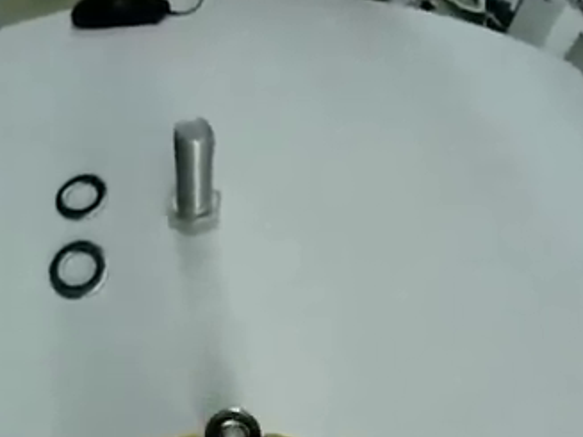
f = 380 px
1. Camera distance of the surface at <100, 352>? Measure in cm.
16.4 cm
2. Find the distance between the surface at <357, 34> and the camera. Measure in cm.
41.3 cm
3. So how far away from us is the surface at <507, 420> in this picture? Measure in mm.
188 mm
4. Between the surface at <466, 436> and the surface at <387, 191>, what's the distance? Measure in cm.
17.1 cm
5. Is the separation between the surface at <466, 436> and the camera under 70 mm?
no
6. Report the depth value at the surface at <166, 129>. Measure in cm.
26.0 cm
